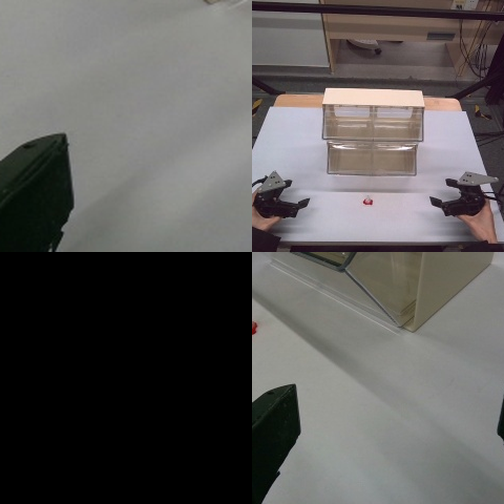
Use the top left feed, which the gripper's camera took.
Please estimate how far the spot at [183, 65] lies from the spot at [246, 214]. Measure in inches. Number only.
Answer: 3.0
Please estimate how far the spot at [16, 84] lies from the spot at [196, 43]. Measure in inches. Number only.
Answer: 3.4
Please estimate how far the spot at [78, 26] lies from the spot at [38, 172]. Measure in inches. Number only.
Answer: 4.6
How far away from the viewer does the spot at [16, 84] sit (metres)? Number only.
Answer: 0.160
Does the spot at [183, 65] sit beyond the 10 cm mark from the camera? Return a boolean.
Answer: true
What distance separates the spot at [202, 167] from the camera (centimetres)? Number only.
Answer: 13.1
